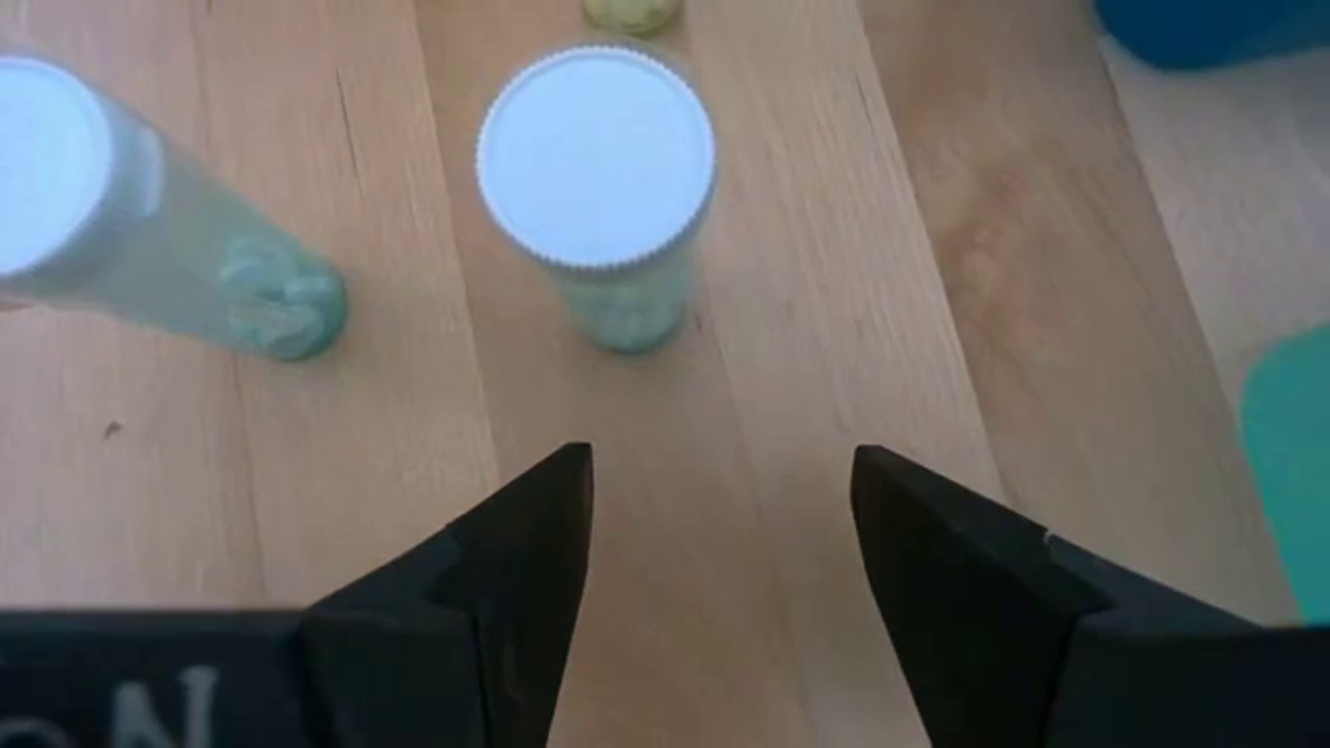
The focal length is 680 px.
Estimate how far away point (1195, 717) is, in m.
0.05
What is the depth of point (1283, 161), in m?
0.14
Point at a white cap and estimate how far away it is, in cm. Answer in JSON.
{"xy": [597, 138], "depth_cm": 7.4}
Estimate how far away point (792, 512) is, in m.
0.13
